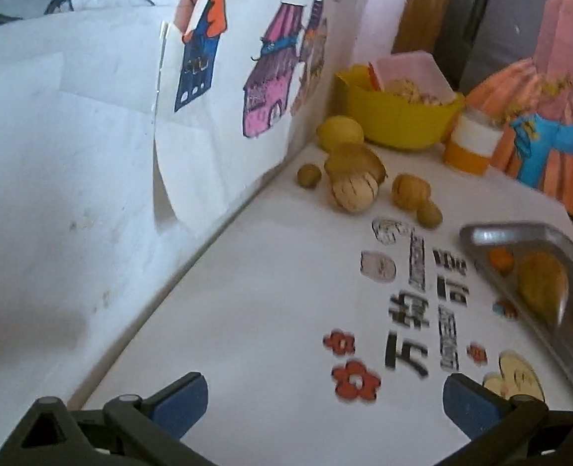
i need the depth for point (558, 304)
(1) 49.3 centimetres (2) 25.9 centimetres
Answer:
2
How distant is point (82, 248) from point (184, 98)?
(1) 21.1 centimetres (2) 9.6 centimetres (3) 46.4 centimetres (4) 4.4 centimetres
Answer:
2
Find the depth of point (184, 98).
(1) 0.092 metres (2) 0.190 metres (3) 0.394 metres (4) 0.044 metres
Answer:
2
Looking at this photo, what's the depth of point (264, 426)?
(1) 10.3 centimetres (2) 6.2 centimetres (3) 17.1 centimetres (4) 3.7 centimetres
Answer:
3
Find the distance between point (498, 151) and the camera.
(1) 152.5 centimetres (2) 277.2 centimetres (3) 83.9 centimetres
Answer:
3
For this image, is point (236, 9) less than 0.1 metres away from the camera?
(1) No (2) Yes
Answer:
1
